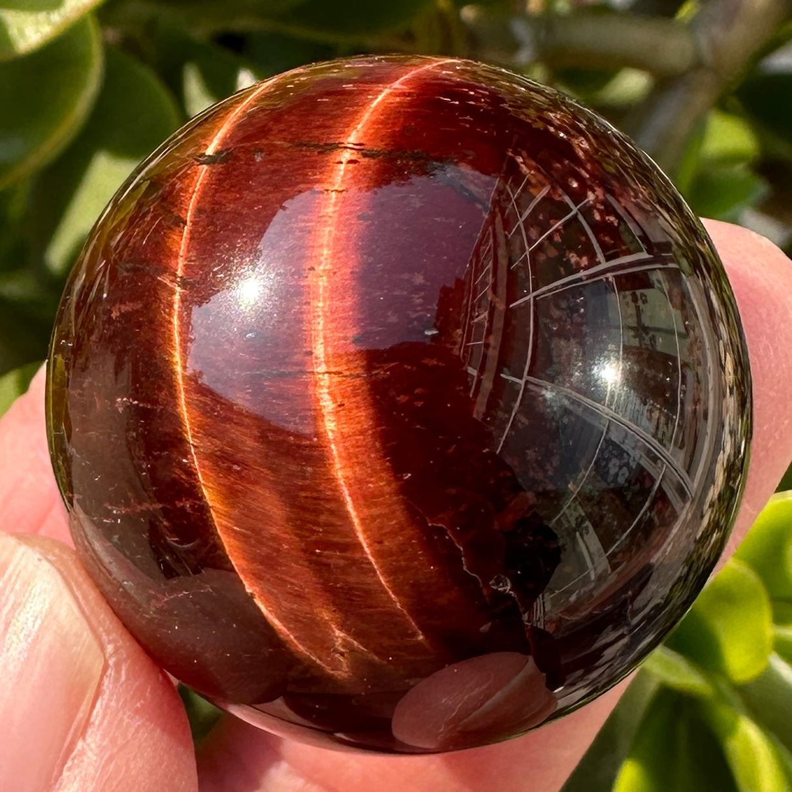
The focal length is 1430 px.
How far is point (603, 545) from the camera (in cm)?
8.6
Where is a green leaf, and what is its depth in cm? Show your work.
Position in the image: (99, 158)
Opposite edges: (40, 255), (151, 71)
Apparent size = sqrt((151 - 40)^2 + (255 - 71)^2) = 215 px
Physical size ≈ 2.1 cm
Depth = focal length * physical size / apparent size = 1430 * 2.1 / 215 = 14.0 cm
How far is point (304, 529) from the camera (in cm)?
8.5
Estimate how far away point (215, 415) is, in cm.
8.5
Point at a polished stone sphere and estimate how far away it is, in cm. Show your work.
Position in the image: (400, 403)
Opposite edges: (63, 308), (737, 498)
Apparent size = sqrt((737 - 63)^2 + (498 - 308)^2) = 700 px
Physical size ≈ 4.2 cm
Depth = focal length * physical size / apparent size = 1430 * 4.2 / 700 = 8.6 cm
